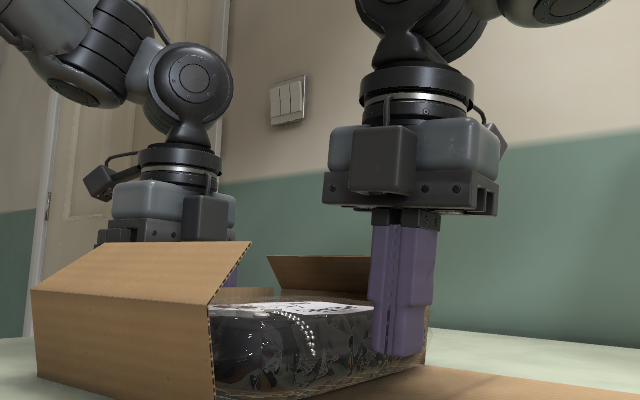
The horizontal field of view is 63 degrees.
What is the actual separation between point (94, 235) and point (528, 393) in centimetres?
134.4

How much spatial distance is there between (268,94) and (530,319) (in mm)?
642

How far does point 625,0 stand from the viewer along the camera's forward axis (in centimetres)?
63.9

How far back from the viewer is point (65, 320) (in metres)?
0.30

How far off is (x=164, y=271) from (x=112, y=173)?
23.6cm

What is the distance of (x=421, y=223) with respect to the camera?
0.973 ft

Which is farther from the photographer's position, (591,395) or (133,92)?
(133,92)

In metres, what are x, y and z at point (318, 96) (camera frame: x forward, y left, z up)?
(0.953, 0.003, 0.189)

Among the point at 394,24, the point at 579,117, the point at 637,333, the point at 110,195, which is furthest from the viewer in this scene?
the point at 579,117

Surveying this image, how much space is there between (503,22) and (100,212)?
45.78 inches

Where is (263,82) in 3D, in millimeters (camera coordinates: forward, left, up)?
(1058, 114, 238)

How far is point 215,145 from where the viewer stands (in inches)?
43.66

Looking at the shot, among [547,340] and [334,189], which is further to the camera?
[547,340]

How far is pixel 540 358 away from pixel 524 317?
202 millimetres

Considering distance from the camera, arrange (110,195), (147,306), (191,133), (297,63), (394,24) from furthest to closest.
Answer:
(297,63), (110,195), (191,133), (394,24), (147,306)

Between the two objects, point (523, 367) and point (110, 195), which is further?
point (110, 195)

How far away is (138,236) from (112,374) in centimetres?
13.2

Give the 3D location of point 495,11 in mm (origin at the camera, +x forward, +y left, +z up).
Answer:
(313, -105, 113)

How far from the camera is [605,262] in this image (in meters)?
0.62

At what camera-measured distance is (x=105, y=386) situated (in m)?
0.28

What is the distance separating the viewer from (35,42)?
0.37m

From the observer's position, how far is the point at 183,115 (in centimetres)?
41.7

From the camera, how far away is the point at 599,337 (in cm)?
61.0
